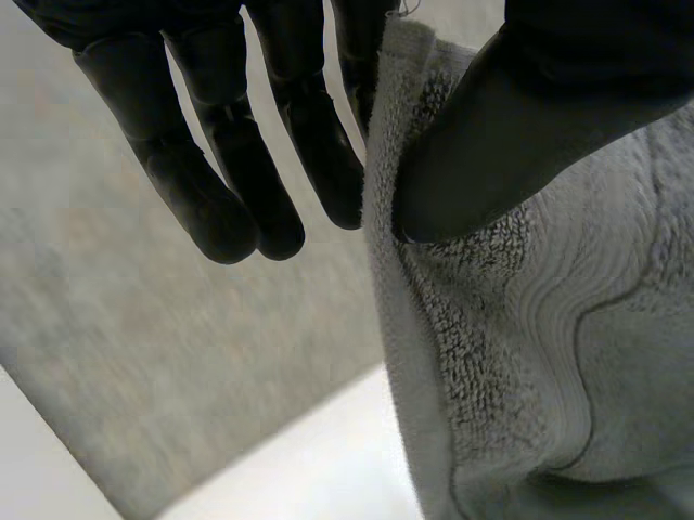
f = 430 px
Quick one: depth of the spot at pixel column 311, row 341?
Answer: 67.7 cm
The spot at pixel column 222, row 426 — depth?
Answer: 65.0 cm
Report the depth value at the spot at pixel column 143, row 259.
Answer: 60.5 cm
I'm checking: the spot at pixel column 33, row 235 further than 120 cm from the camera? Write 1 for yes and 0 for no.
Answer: 0
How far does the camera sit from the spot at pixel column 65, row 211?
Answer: 57.5 cm
